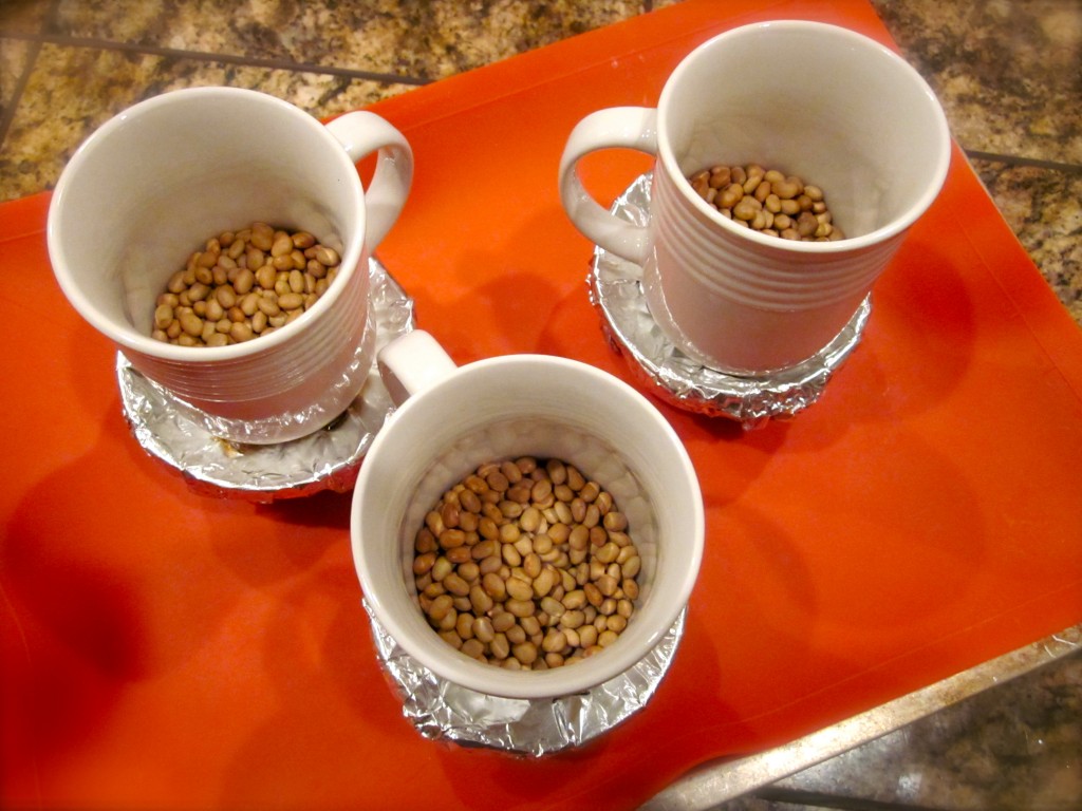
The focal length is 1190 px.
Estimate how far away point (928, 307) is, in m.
0.453
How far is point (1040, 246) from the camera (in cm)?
48.4
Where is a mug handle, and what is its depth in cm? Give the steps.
Location: (578, 195)
Endpoints: (603, 248), (611, 107)
Apparent size = √((611 − 603)² + (248 − 107)²) = 141 px
Actual size ≈ 4.3 cm
Depth = focal length × actual size ÷ apparent size = 1190 × 4.3 ÷ 141 = 36.3 cm
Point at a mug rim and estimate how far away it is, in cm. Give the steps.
Location: (499, 675)
Endpoints: (362, 590), (704, 509)
Apparent size = √((704 − 362)² + (590 − 509)²) = 351 px
Actual size ≈ 9.0 cm
Depth = focal length × actual size ÷ apparent size = 1190 × 9.0 ÷ 351 = 30.5 cm
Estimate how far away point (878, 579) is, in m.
0.416
